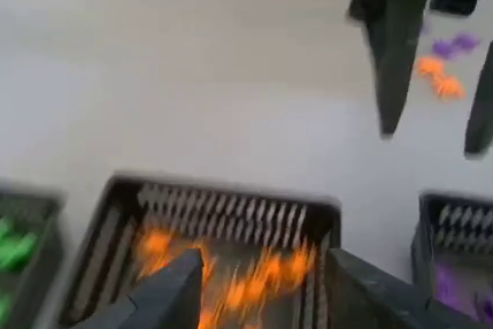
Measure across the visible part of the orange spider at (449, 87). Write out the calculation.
Actual size ≈ 3.0 cm
Edge pixels: (433, 87), (463, 87)
Apparent size = 463 - 433 = 30 px
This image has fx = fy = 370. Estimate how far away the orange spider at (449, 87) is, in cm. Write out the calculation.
Depth = focal length · actual size / apparent size = 370 · 3.0 / 30 = 37.0 cm
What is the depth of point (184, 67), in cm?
39.3
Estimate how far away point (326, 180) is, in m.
0.314
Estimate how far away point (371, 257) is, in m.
0.277
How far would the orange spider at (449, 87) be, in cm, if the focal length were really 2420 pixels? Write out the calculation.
Depth = focal length · actual size / apparent size = 2420 · 3.0 / 30 = 242.0 cm
